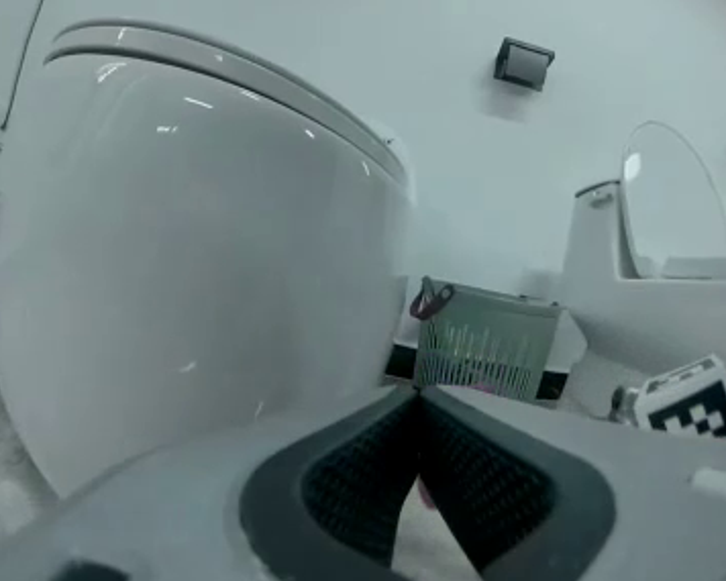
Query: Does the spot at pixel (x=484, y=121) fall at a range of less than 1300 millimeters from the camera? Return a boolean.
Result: true
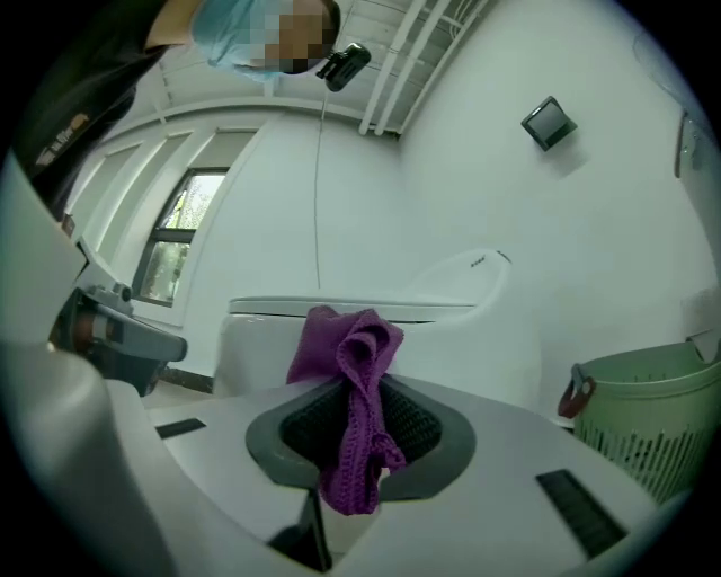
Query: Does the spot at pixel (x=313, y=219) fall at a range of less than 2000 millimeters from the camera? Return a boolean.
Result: true
